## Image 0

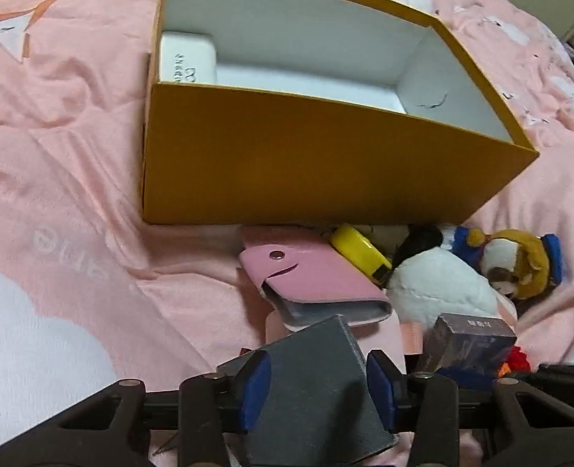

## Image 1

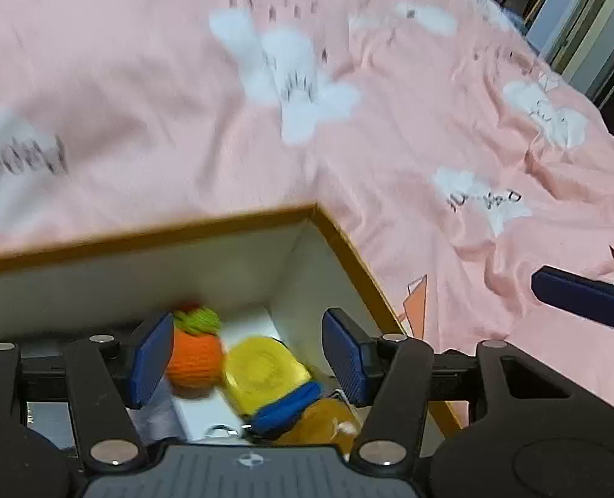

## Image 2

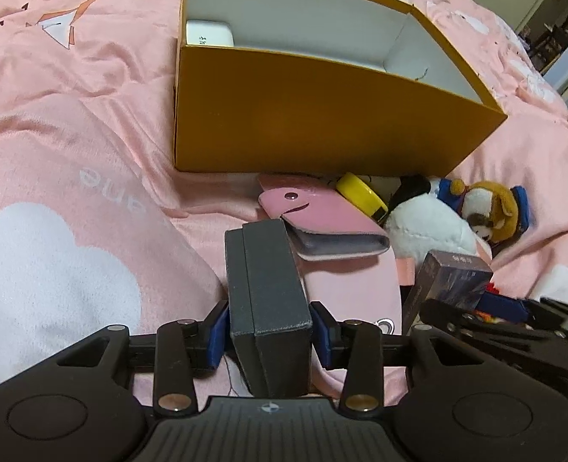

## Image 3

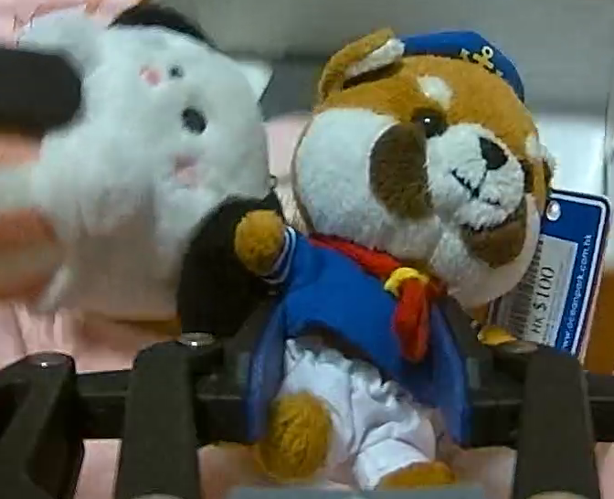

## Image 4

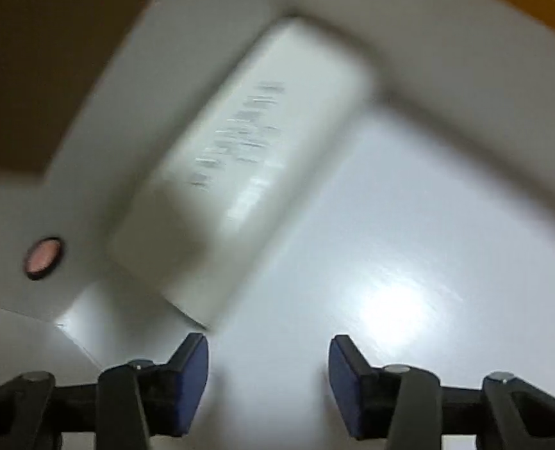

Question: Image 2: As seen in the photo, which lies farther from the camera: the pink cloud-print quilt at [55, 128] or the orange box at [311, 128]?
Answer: The orange box.

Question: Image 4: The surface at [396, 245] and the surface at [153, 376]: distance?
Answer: Roughly 4.6 inches.

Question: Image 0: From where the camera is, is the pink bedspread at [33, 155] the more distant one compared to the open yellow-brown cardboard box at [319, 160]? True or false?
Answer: False.

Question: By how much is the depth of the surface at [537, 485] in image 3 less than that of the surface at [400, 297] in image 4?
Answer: 4.6 inches.

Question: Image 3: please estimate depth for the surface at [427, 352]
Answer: Roughly 4.8 inches.

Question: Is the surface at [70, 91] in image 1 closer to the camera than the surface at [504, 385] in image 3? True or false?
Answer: False.

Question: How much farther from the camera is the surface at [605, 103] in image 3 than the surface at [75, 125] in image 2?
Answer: 7.8 inches.

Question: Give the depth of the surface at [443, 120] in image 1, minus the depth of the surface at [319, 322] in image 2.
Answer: 16.2 inches.

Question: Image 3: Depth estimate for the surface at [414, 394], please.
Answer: Roughly 4.9 inches.

